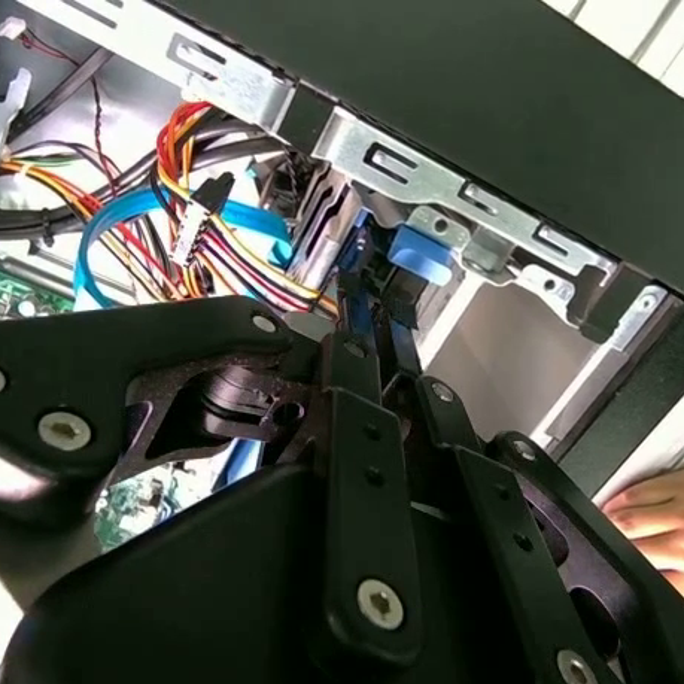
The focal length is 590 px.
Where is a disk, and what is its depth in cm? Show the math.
Position in the image: (410, 258)
Edge pixels: (392, 241), (451, 270)
Apparent size = √((451 - 392)² + (270 - 241)²) = 66 px
Real size ≈ 1.8 cm
Distance = focal length × real size / apparent size = 590 × 1.8 / 66 = 16.1 cm
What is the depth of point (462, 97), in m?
0.130
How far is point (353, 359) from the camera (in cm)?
12.0
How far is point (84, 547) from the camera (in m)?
0.070
